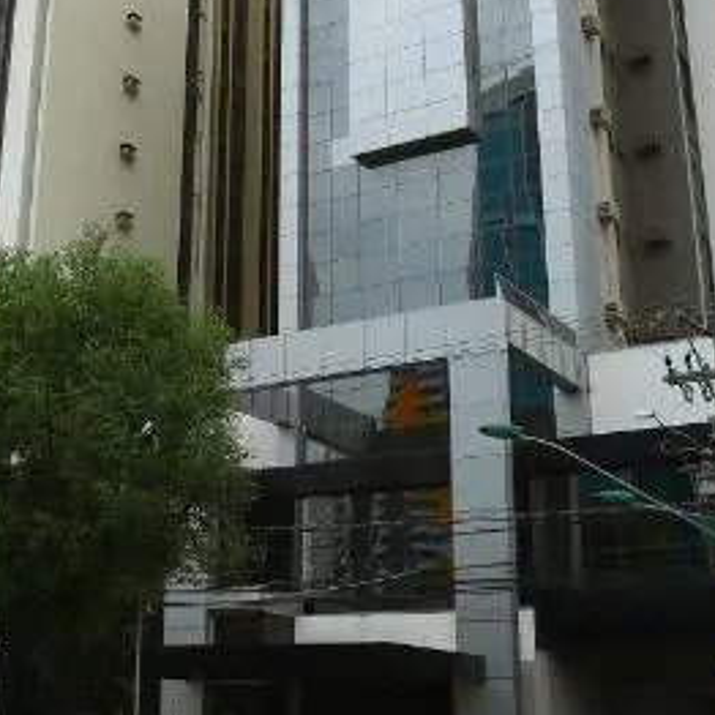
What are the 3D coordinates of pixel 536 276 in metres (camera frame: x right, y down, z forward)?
(5.83, -2.70, 47.67)

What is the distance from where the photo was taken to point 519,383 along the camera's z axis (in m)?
37.9

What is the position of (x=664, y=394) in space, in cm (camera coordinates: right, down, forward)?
(836, 97, 4045)

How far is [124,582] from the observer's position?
23.4 metres

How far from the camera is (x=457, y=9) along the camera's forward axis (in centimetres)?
5076

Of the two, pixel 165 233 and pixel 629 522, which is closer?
pixel 629 522

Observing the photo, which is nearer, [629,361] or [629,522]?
[629,522]

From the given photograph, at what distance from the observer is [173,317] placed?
961 inches

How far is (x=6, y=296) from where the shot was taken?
23976 mm

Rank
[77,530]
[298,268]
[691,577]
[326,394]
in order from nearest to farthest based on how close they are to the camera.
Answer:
1. [77,530]
2. [691,577]
3. [326,394]
4. [298,268]

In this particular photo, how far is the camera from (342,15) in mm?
53908

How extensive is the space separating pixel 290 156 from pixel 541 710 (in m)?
26.0

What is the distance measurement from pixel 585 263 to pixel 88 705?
25400 mm

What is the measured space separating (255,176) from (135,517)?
51477 millimetres

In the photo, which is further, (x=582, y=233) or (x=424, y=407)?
(x=582, y=233)

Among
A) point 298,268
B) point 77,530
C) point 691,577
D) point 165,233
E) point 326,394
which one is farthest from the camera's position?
point 165,233

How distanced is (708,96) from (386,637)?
3031 cm

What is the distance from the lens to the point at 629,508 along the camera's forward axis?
1373 inches

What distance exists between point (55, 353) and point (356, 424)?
17.6 meters

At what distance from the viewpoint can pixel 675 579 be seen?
1348 inches

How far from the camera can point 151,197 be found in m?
64.1

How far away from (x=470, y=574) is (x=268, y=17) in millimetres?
48467

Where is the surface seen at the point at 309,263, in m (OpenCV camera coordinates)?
(-1.77, -3.48, 52.12)
